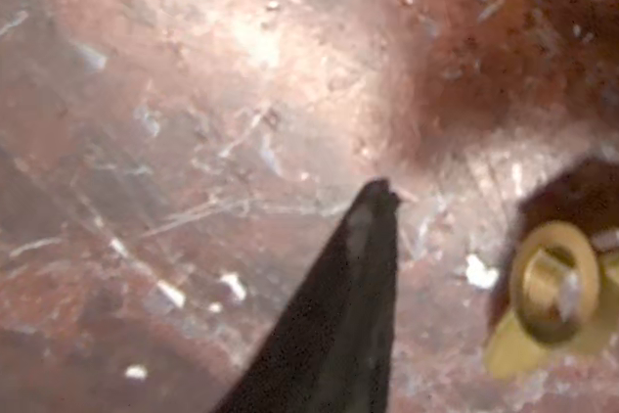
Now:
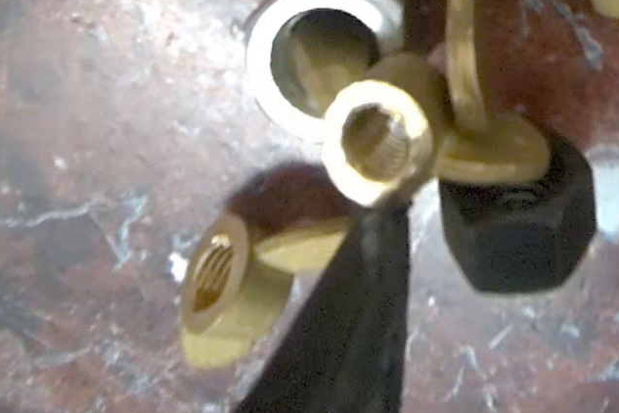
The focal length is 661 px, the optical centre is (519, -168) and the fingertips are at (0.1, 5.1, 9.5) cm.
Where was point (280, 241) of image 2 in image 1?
[617, 256]
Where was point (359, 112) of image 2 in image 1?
out of view
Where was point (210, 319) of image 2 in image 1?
[568, 332]
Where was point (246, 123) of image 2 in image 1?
[572, 128]
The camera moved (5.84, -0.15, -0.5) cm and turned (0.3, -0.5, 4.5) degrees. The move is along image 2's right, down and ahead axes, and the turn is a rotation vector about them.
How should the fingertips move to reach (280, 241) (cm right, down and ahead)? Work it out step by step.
Match in image 1: (617, 256)
Lens distortion: small
With the camera's turn undone = (617, 256) rotated by (-0.3, 0.5, -4.5) degrees = (657, 252)
Parallax in x = 657 - 280 = 377 px
Pixels from centre = 657 - 519 = 138 px
Depth = (focal length · move right - pixels from centre · move ahead) / parallax = (661 · 5.84 - 138 · (-0.5)) / 377 = (3860.24 - (-69)) / 377 = 3929.24 / 377 = 10.4 cm
Right of the camera ≈ -3.8 cm
Down from the camera ≈ 6.0 cm
From the fingertips = (right, down, depth) - fingertips = (-3.8, 6.0, 10.4) - (0.1, 5.1, 9.5) = (-3.9, 0.9, 0.9) cm
Between the fingers? maybe
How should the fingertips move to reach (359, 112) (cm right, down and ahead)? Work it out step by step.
Match in image 1: out of view, so can't triangulate
Depth by eye ≈ 8.5 cm
Right of the camera ≈ -2.1 cm
Down from the camera ≈ 3.3 cm
From the fingertips = (right, down, depth) - fingertips = (-2.1, 3.3, 8.5) - (0.1, 5.1, 9.5) = (-2.2, -1.8, -1.0) cm
Between the fingers? no
